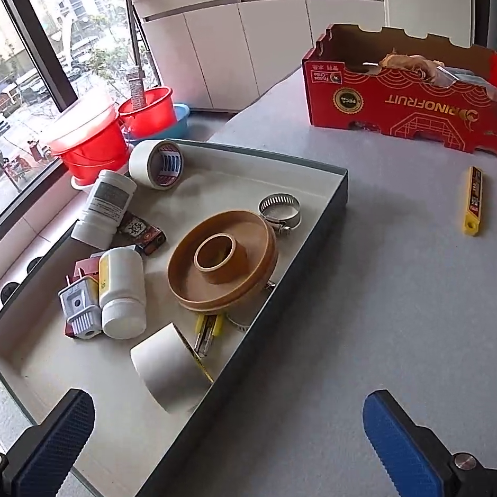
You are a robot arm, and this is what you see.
gripper aperture needed for the white bottle at (119, 267)? 3.2 cm.
How far is it from the white bottle at (119, 267) over to the tray at (137, 445)? 12.3 cm.
